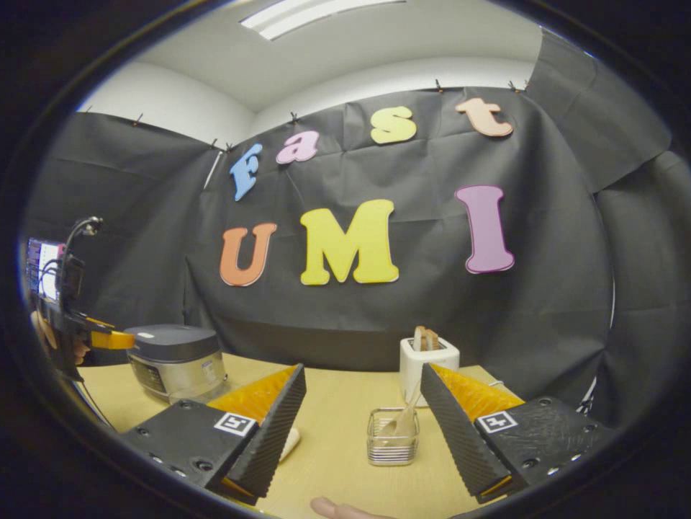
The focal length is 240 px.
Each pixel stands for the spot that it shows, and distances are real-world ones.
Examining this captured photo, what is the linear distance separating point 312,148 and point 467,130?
2.184 feet

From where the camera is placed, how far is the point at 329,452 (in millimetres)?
261

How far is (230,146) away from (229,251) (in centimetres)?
93.5

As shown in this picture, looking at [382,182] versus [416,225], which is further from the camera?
[382,182]

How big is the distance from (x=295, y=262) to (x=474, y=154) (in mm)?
767

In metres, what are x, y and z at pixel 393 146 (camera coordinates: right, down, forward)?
(0.174, -0.492, 0.798)

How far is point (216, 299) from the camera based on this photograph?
94.4cm

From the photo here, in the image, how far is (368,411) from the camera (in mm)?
414

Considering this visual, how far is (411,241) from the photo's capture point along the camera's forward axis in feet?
2.241

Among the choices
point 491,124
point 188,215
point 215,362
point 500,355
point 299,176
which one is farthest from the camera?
point 188,215

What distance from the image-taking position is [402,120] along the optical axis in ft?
2.665

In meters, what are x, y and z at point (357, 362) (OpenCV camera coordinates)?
(0.036, 0.370, 0.686)

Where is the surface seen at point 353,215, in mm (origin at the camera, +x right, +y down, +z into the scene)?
(25, -171, 788)

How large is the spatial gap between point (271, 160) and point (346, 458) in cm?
130.1

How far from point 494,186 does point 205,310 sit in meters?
1.299

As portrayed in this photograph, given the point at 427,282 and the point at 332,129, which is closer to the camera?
the point at 427,282

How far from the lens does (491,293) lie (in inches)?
22.39

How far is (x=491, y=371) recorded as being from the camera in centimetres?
53.7

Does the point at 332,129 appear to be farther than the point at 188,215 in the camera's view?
No

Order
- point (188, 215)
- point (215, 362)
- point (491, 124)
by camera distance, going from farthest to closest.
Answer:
point (188, 215)
point (491, 124)
point (215, 362)

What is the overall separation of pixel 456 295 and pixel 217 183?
1372 mm

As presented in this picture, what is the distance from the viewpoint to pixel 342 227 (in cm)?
79.5

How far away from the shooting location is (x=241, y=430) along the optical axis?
57 millimetres
